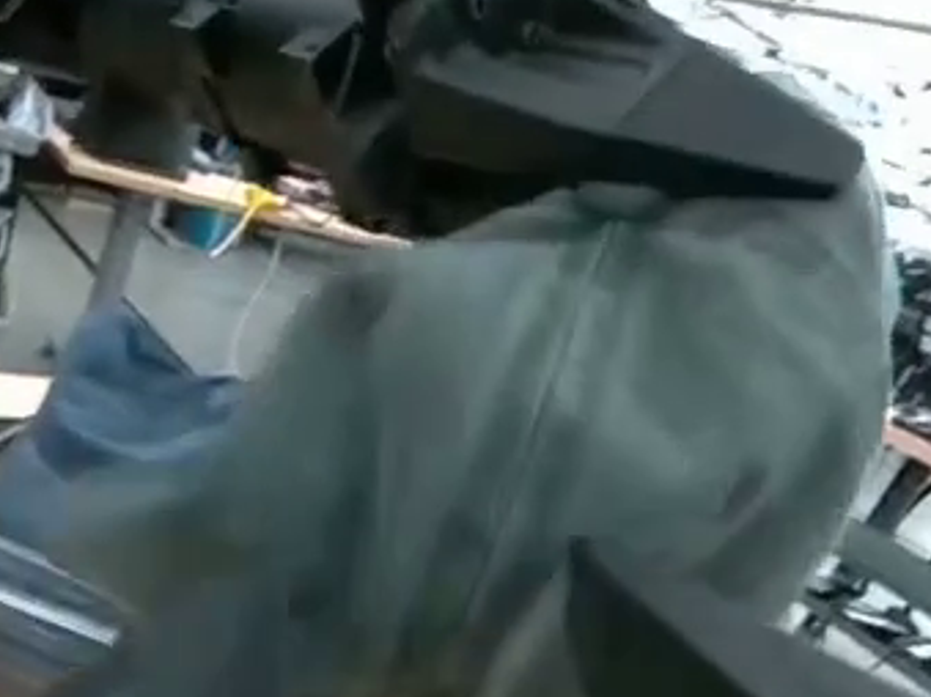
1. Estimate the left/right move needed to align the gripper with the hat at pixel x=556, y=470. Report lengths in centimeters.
Right by 2.2 cm
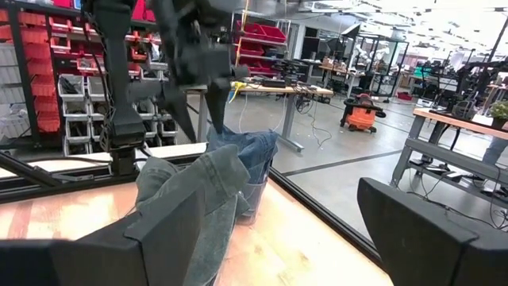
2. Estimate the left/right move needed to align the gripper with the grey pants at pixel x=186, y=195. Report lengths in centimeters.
Left by 3.3 cm
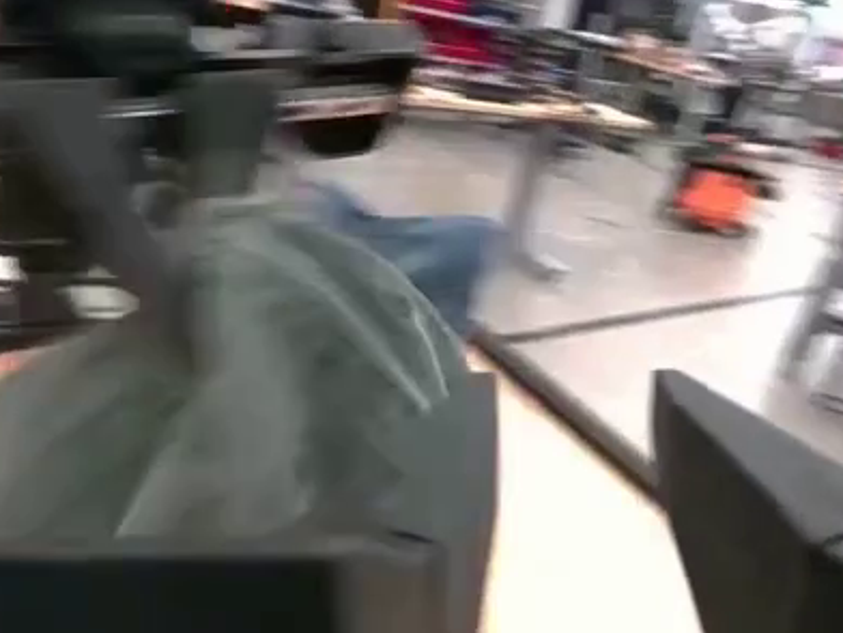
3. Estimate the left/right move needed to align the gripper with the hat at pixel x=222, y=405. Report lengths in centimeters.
Left by 7.7 cm
